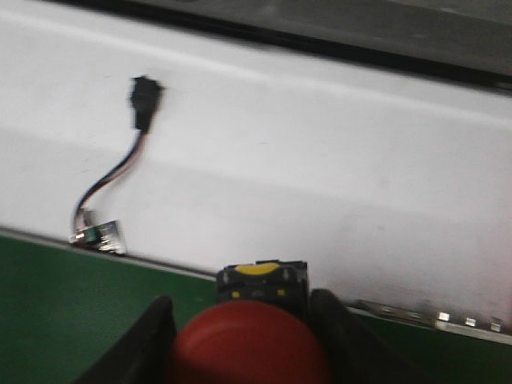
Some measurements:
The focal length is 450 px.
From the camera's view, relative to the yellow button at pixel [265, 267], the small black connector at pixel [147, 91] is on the left.
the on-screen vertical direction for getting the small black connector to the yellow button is down
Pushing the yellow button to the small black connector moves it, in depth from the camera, farther
